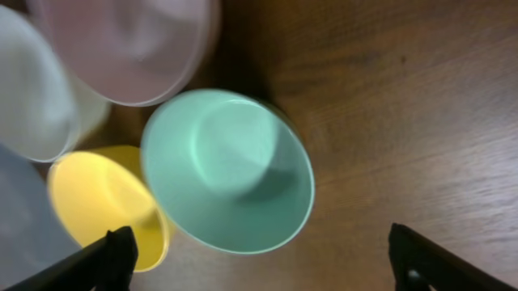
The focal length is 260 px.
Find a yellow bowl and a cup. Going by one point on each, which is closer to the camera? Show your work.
Yellow bowl: pixel (101, 198), depth ≈ 27.0 cm
Cup: pixel (227, 165), depth ≈ 22.2 cm
Depths: 22.2 < 27.0
Closer to the camera: cup
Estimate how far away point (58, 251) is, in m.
0.35
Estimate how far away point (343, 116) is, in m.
0.18
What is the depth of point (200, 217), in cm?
21.4
